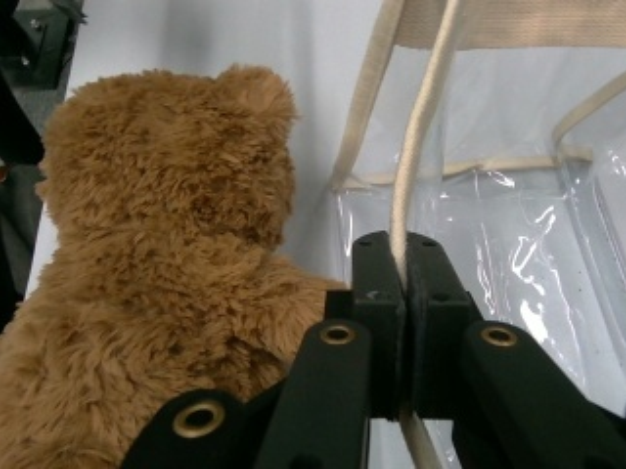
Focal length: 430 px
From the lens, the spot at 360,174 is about 31.8 centimetres away.
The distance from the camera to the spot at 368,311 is 7.6 centimetres.
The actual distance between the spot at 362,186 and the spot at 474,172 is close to 8.5 centimetres.
